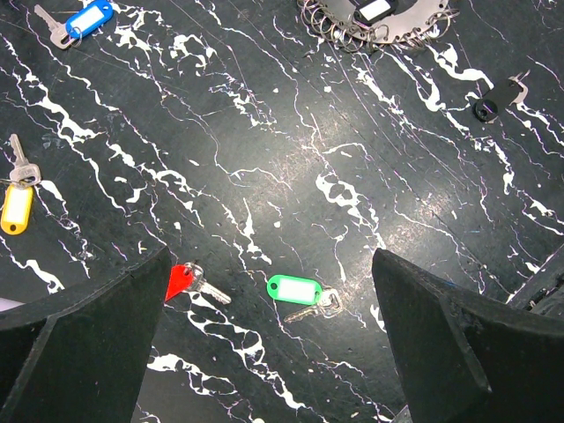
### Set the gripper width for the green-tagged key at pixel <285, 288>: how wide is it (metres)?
0.021 metres, roughly.

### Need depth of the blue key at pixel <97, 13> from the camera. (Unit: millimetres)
About 327 millimetres.

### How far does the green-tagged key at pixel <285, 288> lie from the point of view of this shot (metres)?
The green-tagged key at pixel <285, 288> sits about 0.306 metres away.

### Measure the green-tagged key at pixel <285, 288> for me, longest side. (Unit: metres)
0.048 metres, roughly.

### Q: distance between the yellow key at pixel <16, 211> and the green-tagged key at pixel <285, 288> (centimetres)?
~25.4 centimetres

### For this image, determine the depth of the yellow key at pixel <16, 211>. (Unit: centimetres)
Maybe 31.0 centimetres.

